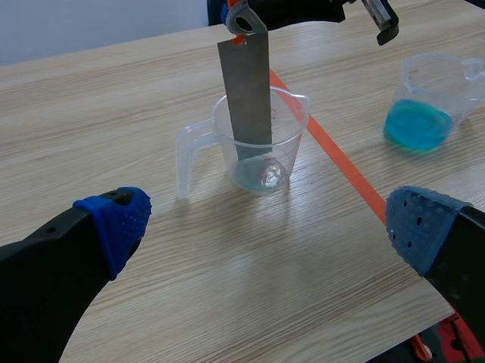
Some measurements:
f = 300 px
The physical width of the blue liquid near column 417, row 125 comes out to 7.4 cm.
